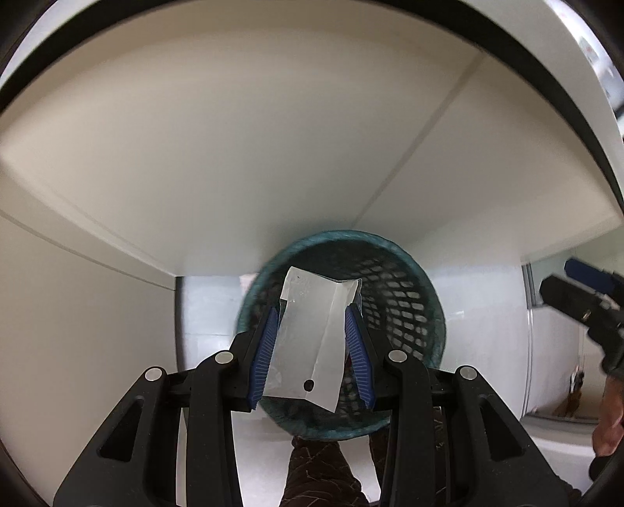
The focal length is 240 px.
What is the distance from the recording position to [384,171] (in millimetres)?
213

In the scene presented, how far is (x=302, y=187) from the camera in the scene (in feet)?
0.783

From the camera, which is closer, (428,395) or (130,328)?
(428,395)

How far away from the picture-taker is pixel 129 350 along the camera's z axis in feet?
1.215

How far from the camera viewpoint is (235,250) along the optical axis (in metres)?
0.428

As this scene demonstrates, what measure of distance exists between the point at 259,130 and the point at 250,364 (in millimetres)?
153

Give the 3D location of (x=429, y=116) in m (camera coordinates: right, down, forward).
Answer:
(0.089, -0.104, 0.140)

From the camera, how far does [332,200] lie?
270 mm

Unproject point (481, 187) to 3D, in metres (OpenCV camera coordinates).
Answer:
(0.209, -0.084, 0.229)

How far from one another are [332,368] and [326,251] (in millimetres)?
228

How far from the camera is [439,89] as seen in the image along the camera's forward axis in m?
0.114

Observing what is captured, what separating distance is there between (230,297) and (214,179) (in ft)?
1.934

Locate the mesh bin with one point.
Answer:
[404,305]

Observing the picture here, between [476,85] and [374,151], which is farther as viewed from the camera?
[374,151]

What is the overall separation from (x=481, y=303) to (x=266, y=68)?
1.140 meters

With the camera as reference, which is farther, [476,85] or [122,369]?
[122,369]

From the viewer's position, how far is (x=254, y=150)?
0.584ft

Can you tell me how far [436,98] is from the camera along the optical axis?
122mm
